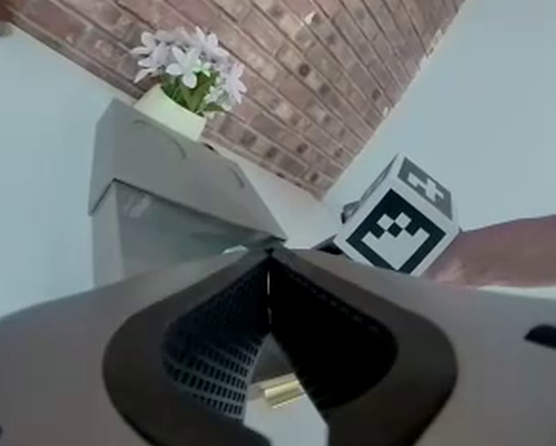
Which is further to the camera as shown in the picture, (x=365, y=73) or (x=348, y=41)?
(x=365, y=73)

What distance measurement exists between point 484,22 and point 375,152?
26.05 inches

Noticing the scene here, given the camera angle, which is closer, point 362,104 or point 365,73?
point 365,73

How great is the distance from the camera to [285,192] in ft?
2.66

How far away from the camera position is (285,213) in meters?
0.65

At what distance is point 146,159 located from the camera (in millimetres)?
282

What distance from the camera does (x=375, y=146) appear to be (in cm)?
100.4

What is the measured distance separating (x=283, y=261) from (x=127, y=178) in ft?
0.61

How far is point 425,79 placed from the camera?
2.955 feet

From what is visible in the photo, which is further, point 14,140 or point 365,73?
point 365,73

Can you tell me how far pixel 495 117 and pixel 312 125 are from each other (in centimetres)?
60.8

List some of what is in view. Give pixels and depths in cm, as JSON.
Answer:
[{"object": "flowers", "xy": [184, 69], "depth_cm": 35.9}]

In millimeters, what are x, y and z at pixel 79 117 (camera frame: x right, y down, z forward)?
(-268, -121, 320)

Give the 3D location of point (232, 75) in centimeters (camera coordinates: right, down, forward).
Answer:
(-7.4, -22.9, 41.0)

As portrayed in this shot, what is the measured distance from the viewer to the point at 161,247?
0.851ft

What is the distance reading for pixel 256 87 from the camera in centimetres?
64.5

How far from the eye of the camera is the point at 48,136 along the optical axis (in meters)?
0.25

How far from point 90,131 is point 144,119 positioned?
2.88 inches
